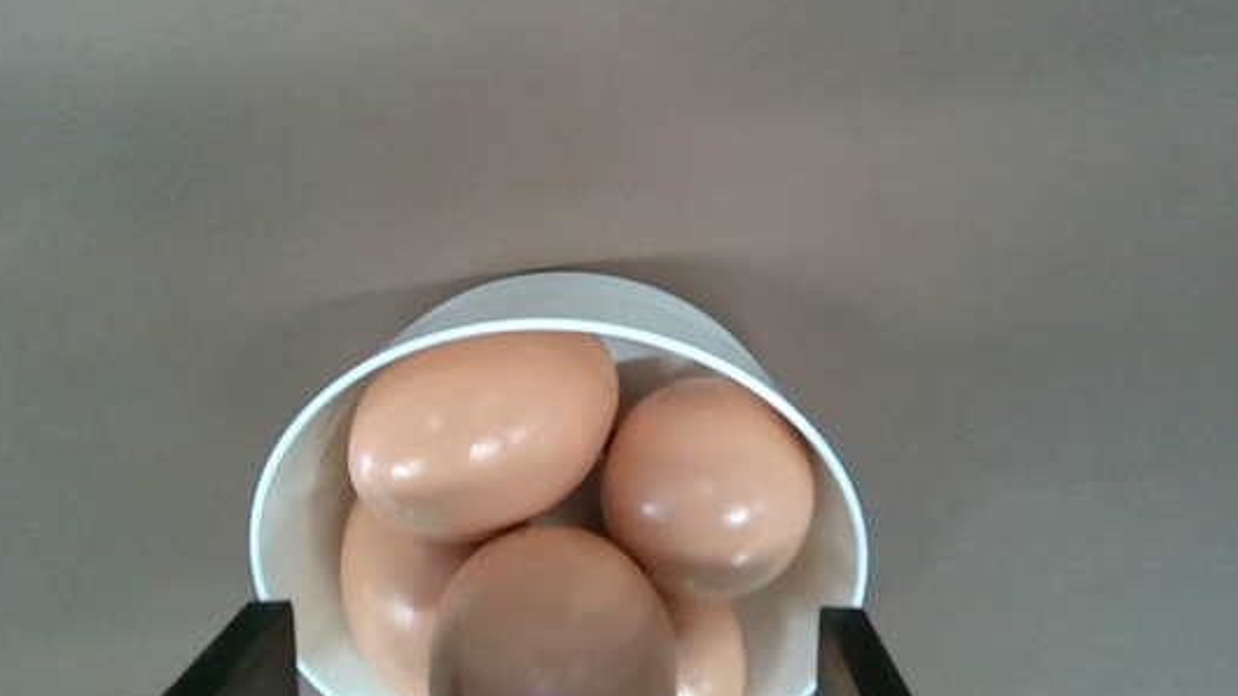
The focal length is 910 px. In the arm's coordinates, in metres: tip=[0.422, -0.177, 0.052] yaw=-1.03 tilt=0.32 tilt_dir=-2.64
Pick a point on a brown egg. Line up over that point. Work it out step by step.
Brown egg: at (708, 486)
Going straight down, the gripper lands at: (565, 626)
Offset right in the image: about 0.027 m
Offset up in the image: about 0.021 m
Image right, in the arm's axes = (cos(yaw), sin(yaw)) = (cos(-1.03), sin(-1.03)) = (0.515, -0.857)
Image up, in the arm's axes = (-sin(yaw), cos(yaw)) = (0.857, 0.515)
Move = offset right * image right + offset up * image up = 0.027 * (0.515, -0.857) + 0.021 * (0.857, 0.515) = (0.032, -0.012) m
New position = tip + move = (0.422, -0.177) + (0.032, -0.012) = (0.454, -0.189) m
Length of the move = sqrt(0.032^2 + (-0.012)^2) = 0.034 m
Lined up to begin with (within 0.02 m)? 0.034 >= 0.02, so no
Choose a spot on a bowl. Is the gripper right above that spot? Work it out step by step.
Bowl: at (657, 335)
Going straight down, the gripper lands at: (565, 626)
Offset right in the image: about 0.018 m
Offset up in the image: about 0.051 m
Image right, in the arm's axes = (cos(yaw), sin(yaw)) = (cos(-1.03), sin(-1.03)) = (0.515, -0.857)
Image up, in the arm's axes = (-sin(yaw), cos(yaw)) = (0.857, 0.515)
Move = offset right * image right + offset up * image up = 0.018 * (0.515, -0.857) + 0.051 * (0.857, 0.515) = (0.053, 0.011) m
New position = tip + move = (0.422, -0.177) + (0.053, 0.011) = (0.475, -0.166) m
Length of the move = sqrt(0.053^2 + 0.011^2) = 0.054 m
Lined up (within 0.02 m)? 0.054 >= 0.02, so no
